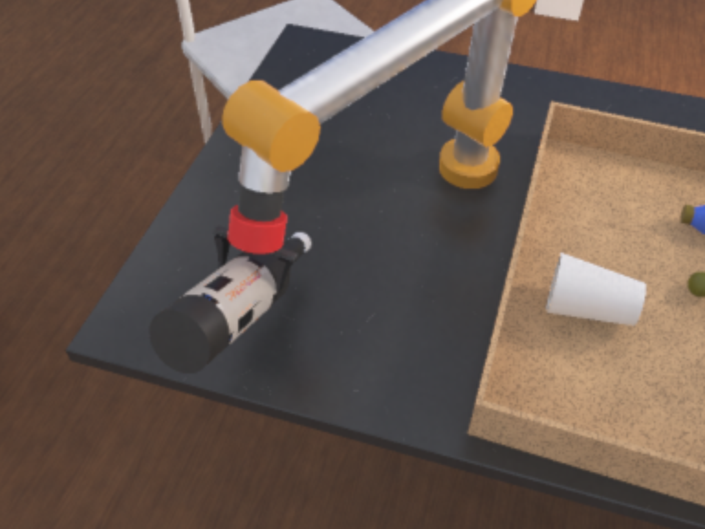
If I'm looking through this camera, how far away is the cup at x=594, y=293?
roughly 37.0 in
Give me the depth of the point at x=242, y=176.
roughly 32.1 in
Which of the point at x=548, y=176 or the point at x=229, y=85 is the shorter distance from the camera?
the point at x=548, y=176
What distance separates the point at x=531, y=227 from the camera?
roughly 43.6 in
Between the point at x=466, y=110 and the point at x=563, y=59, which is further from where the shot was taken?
the point at x=563, y=59
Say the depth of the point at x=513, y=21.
roughly 37.8 in
